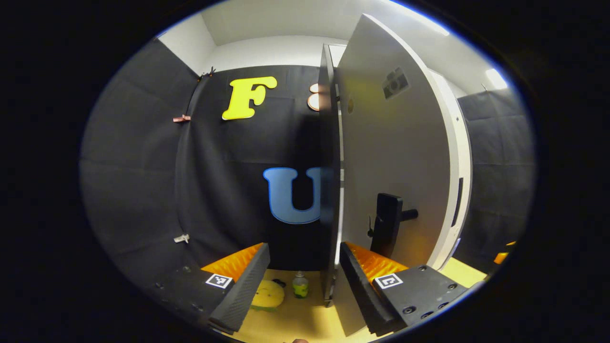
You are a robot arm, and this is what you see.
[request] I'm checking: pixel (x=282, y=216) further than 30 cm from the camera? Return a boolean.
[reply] True
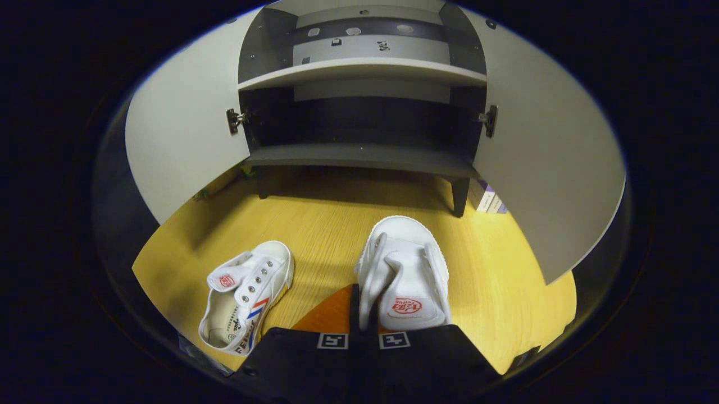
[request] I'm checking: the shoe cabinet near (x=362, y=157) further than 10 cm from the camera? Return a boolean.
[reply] True
